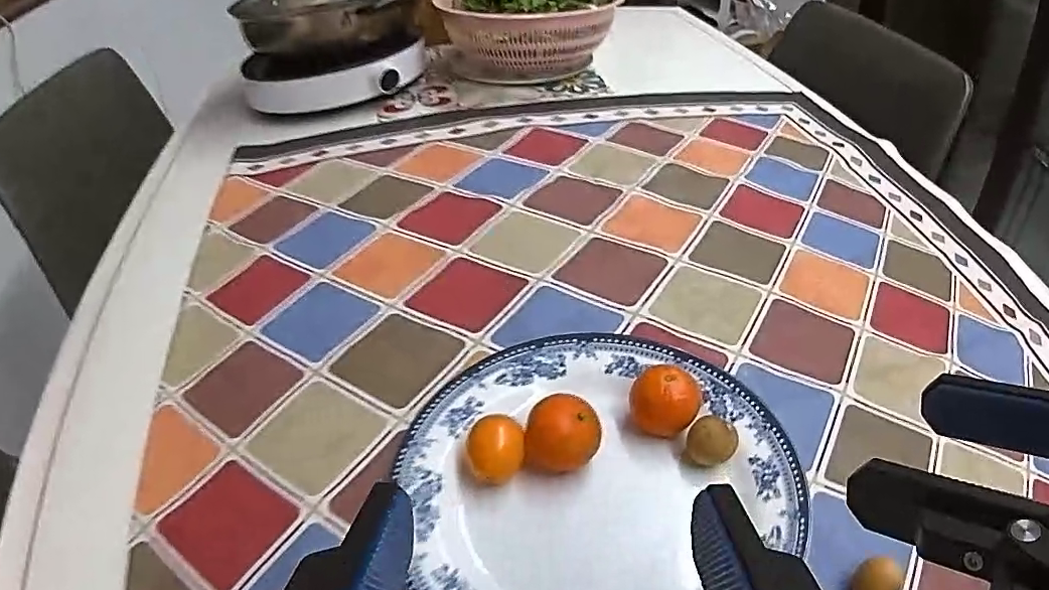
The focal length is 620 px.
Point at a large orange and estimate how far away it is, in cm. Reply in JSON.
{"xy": [561, 426], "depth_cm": 31.3}
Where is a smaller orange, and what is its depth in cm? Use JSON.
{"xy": [667, 399], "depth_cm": 32.8}
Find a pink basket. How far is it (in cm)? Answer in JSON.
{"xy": [556, 43], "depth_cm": 67.7}
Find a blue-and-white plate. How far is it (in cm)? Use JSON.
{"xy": [561, 580], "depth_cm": 28.2}
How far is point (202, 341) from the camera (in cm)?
40.3
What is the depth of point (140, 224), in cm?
52.7
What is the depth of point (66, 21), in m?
0.958
